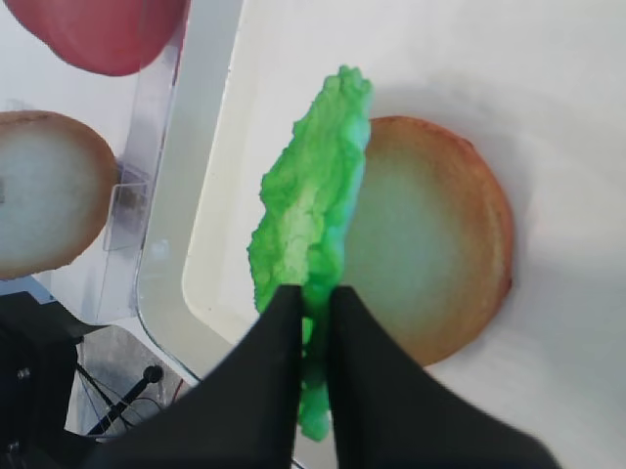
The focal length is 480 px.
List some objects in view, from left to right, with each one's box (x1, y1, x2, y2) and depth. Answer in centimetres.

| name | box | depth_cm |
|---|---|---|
| bread slice | [0, 111, 117, 279] | 25.9 |
| clear plastic container | [0, 0, 188, 323] | 29.1 |
| red tomato slice | [4, 0, 187, 76] | 21.7 |
| white tray | [138, 0, 626, 469] | 16.5 |
| bread slice | [344, 116, 514, 365] | 17.3 |

